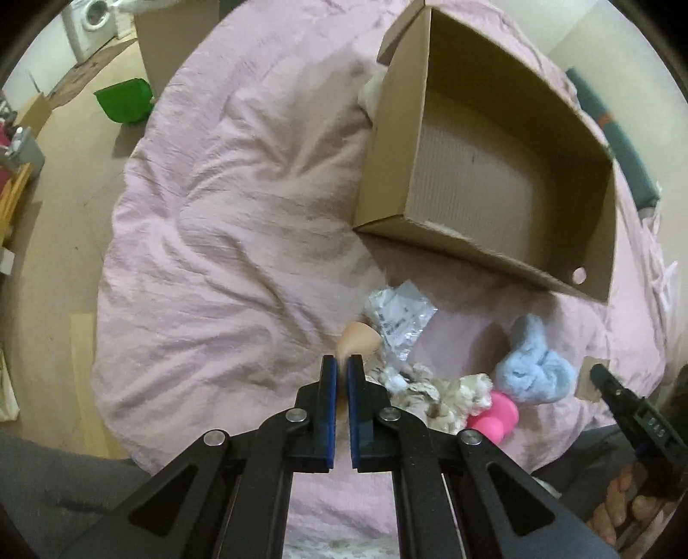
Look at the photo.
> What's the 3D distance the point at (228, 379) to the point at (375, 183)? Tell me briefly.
Looks like 16.8 cm.
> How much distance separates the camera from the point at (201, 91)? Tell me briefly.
Estimated at 18.5 cm.
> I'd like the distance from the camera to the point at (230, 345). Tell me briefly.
I'd say 16.7 cm.
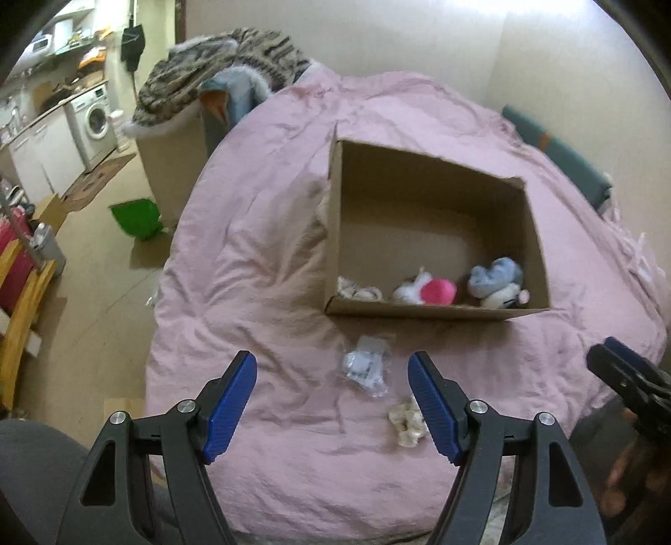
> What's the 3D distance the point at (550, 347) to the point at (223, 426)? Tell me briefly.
Looks like 43.4 cm.
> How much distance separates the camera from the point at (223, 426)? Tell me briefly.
Estimated at 7.3 cm.
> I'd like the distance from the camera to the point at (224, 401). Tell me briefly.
I'd say 7.7 cm.
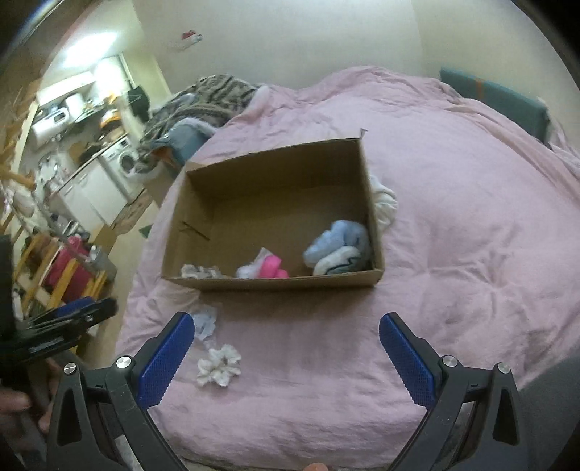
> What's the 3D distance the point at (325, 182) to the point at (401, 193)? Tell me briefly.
Looks like 15.9 cm.
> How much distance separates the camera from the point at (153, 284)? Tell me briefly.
Estimated at 41.9 cm.
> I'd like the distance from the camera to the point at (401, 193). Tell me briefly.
I'd say 38.2 cm.
